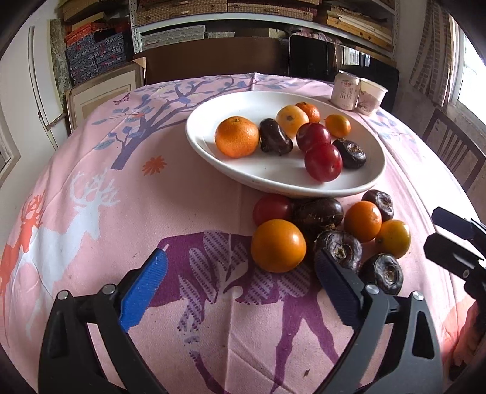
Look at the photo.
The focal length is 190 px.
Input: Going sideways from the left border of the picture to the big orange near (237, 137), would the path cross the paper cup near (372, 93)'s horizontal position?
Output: No.
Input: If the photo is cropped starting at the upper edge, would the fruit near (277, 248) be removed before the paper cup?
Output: No.
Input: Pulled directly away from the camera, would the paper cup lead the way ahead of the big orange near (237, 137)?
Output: Yes.
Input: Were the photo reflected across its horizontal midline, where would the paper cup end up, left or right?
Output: Right.
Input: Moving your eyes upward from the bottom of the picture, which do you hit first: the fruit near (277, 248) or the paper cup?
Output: The fruit.
